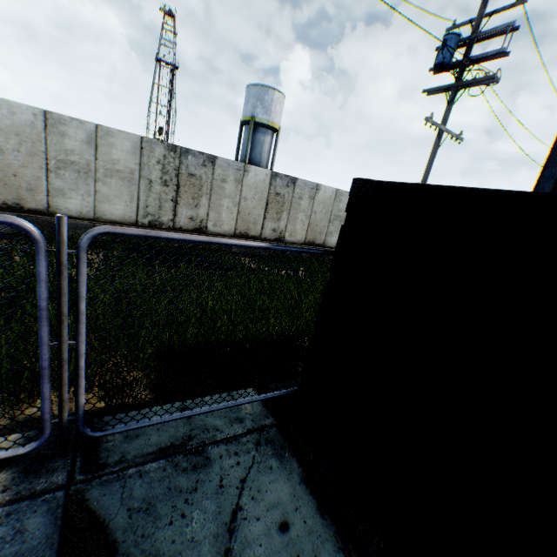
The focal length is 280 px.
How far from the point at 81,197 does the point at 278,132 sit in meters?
25.1

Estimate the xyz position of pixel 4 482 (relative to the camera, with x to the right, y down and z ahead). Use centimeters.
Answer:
(-225, 167, 229)

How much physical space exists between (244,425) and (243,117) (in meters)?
31.4

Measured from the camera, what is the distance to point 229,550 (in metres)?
2.16

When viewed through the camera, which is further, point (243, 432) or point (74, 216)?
point (74, 216)

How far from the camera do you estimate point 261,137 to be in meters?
28.7

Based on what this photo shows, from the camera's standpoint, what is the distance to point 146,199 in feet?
31.9

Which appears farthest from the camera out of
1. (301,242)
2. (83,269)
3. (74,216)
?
(301,242)

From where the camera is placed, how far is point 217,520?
92.2 inches

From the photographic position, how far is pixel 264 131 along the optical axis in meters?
28.6

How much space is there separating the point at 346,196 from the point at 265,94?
19621mm

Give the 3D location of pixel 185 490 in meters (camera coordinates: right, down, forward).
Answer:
(-0.84, 1.91, 2.51)

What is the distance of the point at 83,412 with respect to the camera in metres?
2.52

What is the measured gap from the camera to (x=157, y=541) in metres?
2.12

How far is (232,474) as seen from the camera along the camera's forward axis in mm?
2738

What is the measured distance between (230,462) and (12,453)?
6.10 ft

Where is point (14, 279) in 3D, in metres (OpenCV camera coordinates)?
(-4.99, 0.02, 5.26)

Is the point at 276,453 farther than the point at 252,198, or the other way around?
the point at 252,198

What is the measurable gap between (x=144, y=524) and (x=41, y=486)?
94 cm

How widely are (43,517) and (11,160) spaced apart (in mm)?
9499

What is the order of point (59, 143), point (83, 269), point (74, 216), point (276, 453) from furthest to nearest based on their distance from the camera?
point (74, 216) → point (59, 143) → point (276, 453) → point (83, 269)

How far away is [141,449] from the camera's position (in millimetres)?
2791

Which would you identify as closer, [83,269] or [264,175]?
[83,269]
